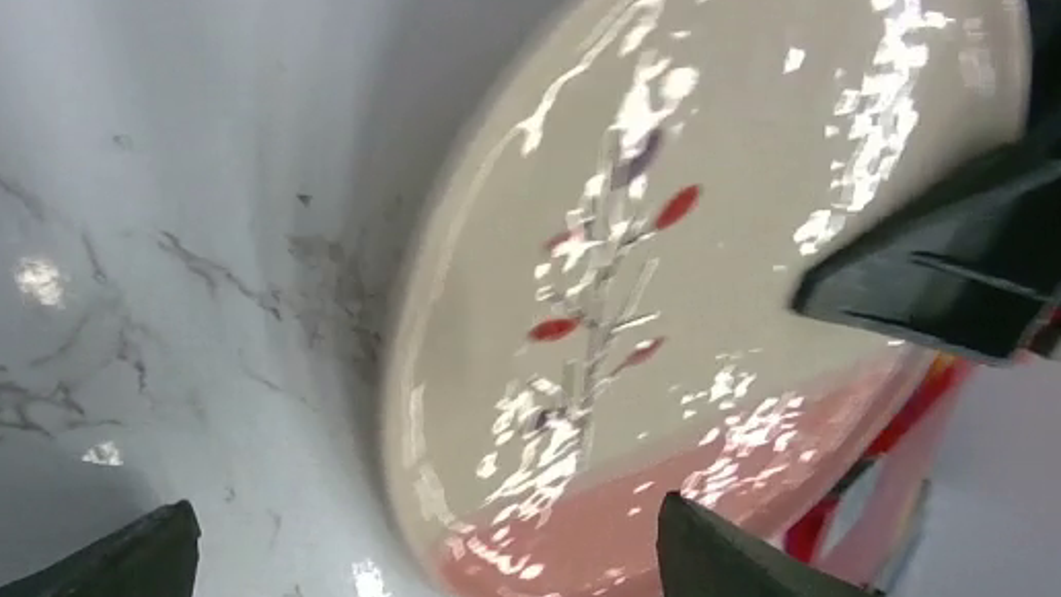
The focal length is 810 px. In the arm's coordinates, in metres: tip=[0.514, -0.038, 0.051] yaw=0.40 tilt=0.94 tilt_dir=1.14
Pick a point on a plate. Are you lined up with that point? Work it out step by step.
Plate: at (763, 83)
Going straight down, the gripper lands at: (290, 463)
Offset right in the image ≈ 0.104 m
Offset up in the image ≈ 0.081 m
Image right, in the arm's axes = (cos(yaw), sin(yaw)) = (cos(0.40), sin(0.40)) = (0.921, 0.389)
Image up, in the arm's axes = (-sin(yaw), cos(yaw)) = (-0.389, 0.921)
Move = offset right × image right + offset up × image up = 0.104 × (0.921, 0.389) + 0.081 × (-0.389, 0.921) = (0.064, 0.115) m
New position = tip + move = (0.514, -0.038) + (0.064, 0.115) = (0.578, 0.077) m
Length of the move = √(0.064² + 0.115²) = 0.132 m
Lined up (within 0.02 m)? 0.132 ≥ 0.02, so no
